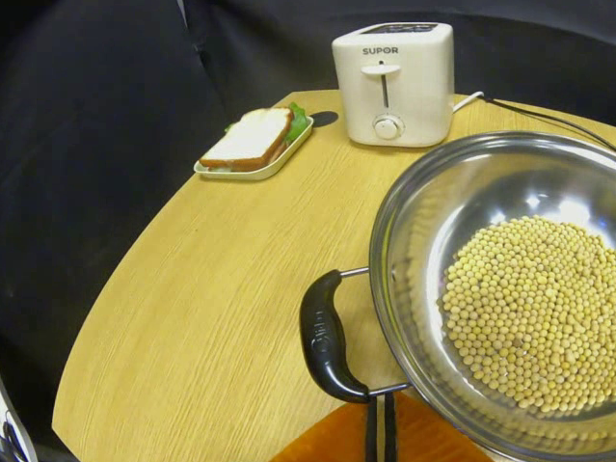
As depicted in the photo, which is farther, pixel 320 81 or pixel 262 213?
pixel 320 81

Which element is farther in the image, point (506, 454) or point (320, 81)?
point (320, 81)

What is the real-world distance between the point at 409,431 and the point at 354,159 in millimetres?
311

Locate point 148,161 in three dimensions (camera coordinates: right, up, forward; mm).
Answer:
(-354, 176, 594)

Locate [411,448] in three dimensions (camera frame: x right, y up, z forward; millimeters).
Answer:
(30, -83, 76)

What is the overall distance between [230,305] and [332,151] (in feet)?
0.760

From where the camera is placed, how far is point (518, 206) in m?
0.212

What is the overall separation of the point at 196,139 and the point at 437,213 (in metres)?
0.612

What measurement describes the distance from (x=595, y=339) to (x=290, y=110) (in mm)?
438

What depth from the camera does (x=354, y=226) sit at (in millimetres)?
268

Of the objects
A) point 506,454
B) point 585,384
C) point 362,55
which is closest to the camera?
point 506,454

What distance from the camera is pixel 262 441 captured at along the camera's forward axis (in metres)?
0.158

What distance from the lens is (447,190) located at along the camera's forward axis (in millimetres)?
209

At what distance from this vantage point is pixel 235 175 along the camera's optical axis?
358 millimetres

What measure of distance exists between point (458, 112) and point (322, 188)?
255 millimetres

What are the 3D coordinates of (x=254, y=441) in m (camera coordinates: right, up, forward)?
(-0.048, -0.153, 0.159)

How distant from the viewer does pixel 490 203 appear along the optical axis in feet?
0.706

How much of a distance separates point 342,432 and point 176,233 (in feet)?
0.988

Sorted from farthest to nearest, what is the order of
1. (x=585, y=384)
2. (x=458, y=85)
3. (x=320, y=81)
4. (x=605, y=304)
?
(x=320, y=81) → (x=458, y=85) → (x=605, y=304) → (x=585, y=384)

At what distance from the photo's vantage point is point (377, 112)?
303 millimetres

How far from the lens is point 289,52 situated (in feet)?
1.815

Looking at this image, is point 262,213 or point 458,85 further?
point 458,85

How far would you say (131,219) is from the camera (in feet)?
1.948
